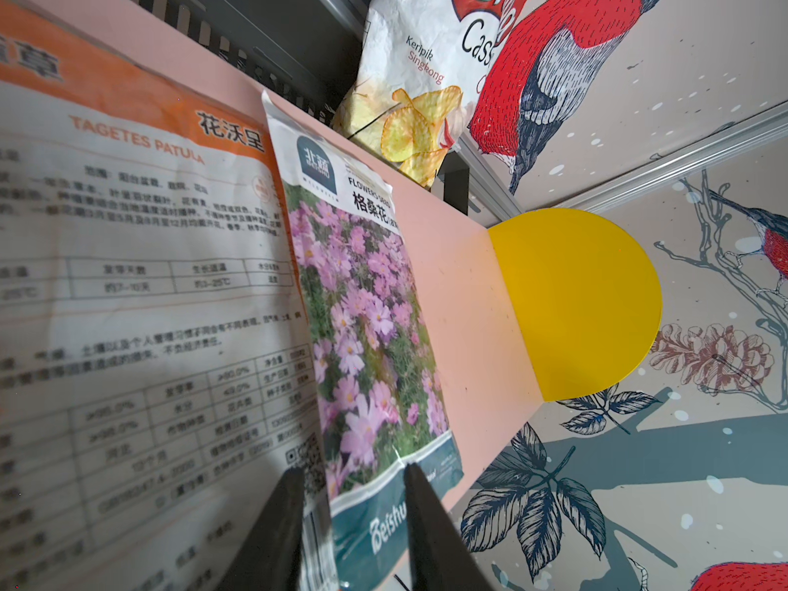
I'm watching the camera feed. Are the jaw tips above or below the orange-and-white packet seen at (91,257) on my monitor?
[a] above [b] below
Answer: b
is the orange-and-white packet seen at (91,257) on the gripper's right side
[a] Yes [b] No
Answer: b
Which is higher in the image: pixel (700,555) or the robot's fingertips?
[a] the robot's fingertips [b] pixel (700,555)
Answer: a
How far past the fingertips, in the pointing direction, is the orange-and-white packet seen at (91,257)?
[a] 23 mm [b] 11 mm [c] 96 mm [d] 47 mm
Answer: b
